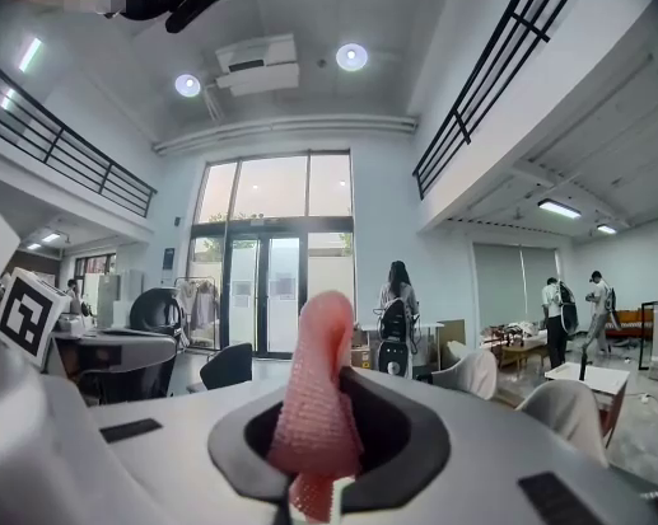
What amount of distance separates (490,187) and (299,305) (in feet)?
11.960

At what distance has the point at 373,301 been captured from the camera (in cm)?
322.7

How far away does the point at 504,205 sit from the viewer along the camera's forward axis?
254.7 centimetres

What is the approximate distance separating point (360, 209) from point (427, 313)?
229.2 cm

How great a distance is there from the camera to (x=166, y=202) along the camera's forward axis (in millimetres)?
3708

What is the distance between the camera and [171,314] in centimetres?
64.3

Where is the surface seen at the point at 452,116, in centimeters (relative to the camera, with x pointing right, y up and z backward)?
(177.3, 216.4, -214.2)

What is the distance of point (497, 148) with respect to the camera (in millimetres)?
1380

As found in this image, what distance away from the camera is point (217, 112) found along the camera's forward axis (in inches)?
139.14

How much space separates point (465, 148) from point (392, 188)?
5.510 ft

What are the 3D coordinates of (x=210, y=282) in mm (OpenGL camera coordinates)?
(-2169, -355, -3205)

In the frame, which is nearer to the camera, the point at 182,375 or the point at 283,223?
the point at 182,375

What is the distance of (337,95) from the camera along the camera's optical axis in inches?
147.46

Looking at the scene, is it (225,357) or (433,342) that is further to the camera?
(433,342)

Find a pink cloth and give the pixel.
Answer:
[318,388]

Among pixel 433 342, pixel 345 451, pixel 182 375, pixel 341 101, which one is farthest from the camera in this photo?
pixel 341 101

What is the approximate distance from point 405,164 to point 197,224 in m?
4.726

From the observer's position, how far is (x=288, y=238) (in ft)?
12.333
